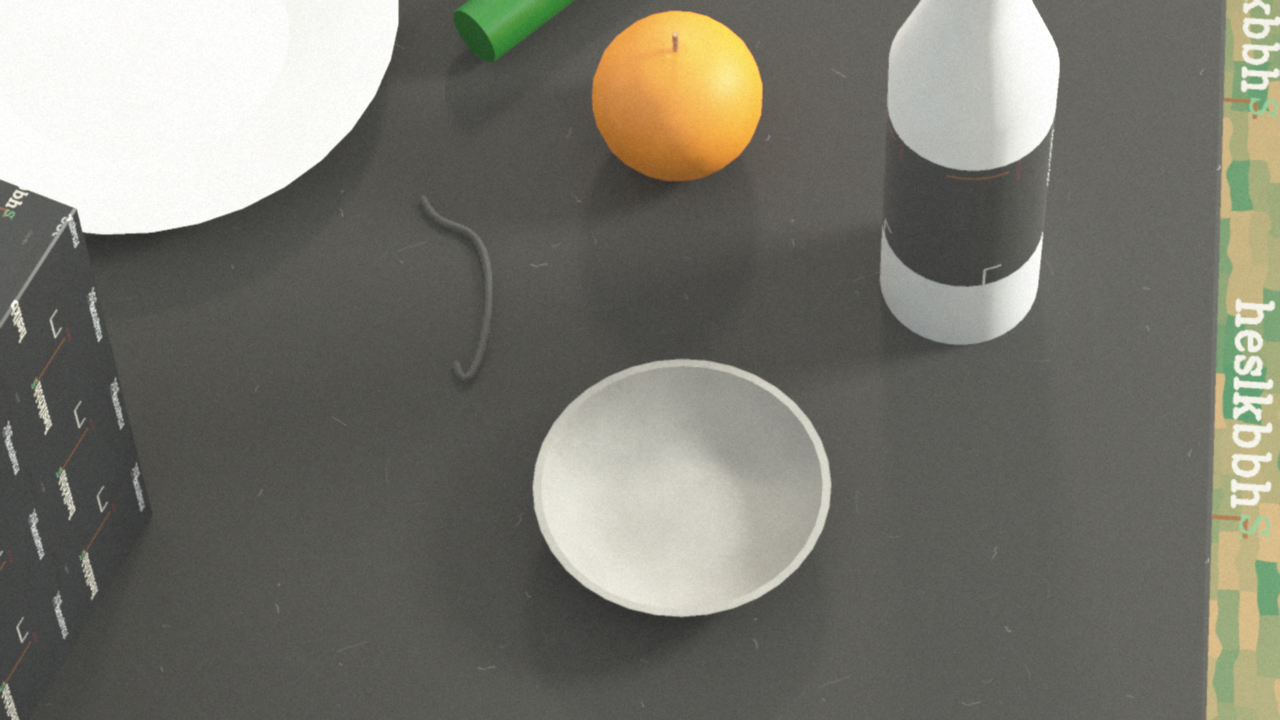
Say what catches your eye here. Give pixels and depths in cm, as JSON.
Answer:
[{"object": "bowl", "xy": [682, 487], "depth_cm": 155.3}]

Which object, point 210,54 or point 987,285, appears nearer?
point 987,285

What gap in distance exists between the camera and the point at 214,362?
1.592 m

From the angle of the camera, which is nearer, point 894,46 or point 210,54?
point 894,46

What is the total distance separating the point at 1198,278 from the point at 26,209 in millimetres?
467

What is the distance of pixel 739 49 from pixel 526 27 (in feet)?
0.322

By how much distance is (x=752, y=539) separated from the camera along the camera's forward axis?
1.541 metres

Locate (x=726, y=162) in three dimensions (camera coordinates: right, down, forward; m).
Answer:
(0.033, -0.075, 1.609)

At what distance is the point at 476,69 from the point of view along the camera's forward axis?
1.662 meters

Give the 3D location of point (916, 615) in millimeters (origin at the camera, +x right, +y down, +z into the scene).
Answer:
(100, 93, 1527)

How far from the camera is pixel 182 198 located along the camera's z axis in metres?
1.615

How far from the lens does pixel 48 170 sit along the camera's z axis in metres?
1.629

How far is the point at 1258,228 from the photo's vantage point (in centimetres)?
266.5

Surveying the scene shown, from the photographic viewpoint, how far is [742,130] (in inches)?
62.96

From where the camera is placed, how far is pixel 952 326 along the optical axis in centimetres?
157.8

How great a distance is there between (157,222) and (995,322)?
32.0 centimetres

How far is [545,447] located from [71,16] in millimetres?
288
